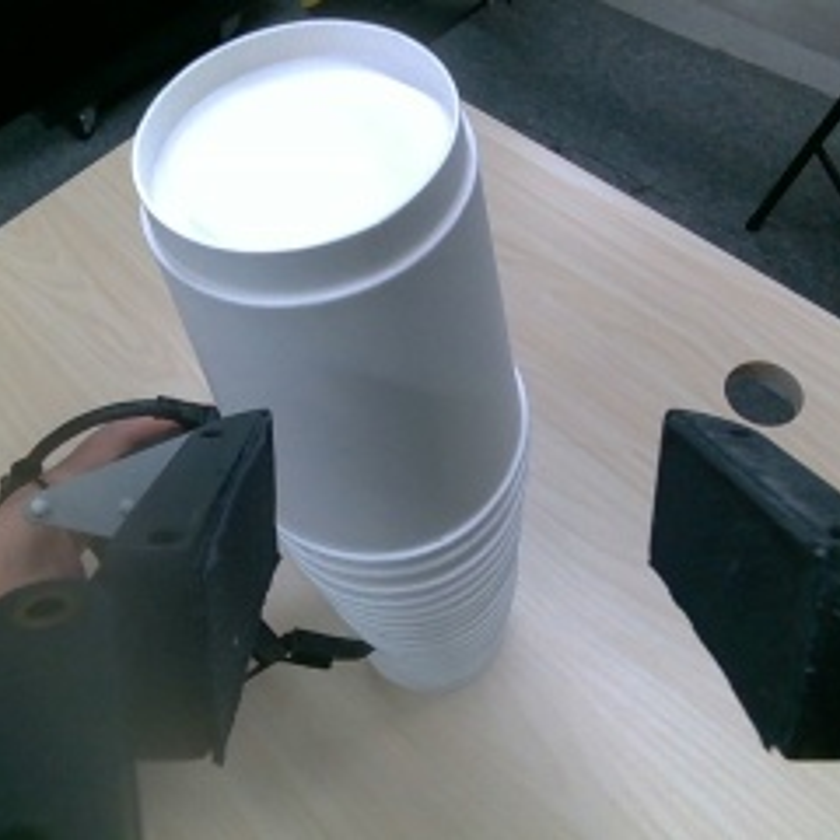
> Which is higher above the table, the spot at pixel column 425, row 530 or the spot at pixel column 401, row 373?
It's the spot at pixel column 401, row 373.
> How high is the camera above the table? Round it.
It's 0.46 m up.
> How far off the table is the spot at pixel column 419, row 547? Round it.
It's 0.25 m up.
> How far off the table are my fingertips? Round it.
The drop is 0.35 m.
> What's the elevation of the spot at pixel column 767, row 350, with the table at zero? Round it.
Its height is 0.00 m.
